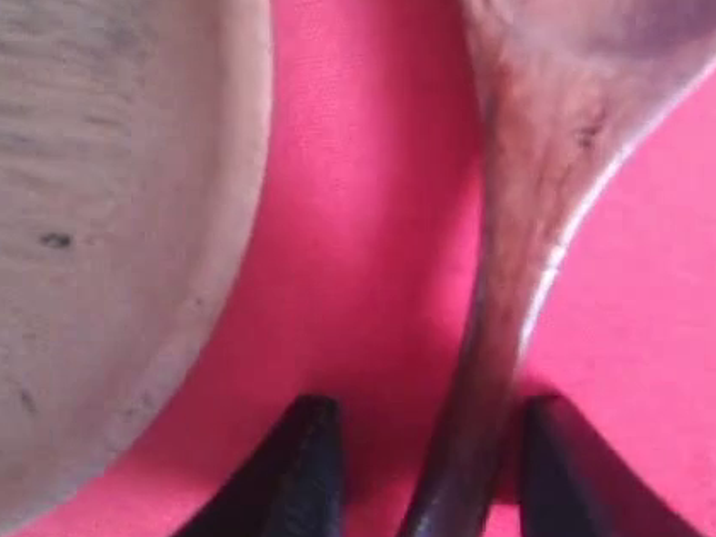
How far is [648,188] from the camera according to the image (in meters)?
0.100

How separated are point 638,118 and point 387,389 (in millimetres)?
50

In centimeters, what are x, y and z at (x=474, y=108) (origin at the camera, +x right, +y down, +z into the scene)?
(1.4, -1.9, 9.7)

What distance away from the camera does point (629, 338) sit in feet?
0.361

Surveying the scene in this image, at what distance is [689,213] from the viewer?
0.102m

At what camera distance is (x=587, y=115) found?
0.086 m

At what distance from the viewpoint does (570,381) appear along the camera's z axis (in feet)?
0.370

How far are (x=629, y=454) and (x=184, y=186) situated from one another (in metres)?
0.071

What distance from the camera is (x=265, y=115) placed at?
0.091 metres

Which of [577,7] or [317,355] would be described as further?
[317,355]

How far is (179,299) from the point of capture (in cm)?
10.2

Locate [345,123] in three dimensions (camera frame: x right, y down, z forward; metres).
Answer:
(-0.002, -0.017, 0.099)

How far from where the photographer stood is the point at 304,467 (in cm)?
9.6

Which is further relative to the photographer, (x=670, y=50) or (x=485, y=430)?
(x=485, y=430)

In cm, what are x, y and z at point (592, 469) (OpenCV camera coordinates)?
(2.6, 2.2, 9.4)

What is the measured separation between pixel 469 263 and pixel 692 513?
5.2cm

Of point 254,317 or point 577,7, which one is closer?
point 577,7

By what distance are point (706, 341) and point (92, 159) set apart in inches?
3.15

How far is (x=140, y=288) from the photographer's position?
0.103m

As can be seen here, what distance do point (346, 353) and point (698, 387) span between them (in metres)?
0.048

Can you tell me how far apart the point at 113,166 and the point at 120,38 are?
1.5 cm
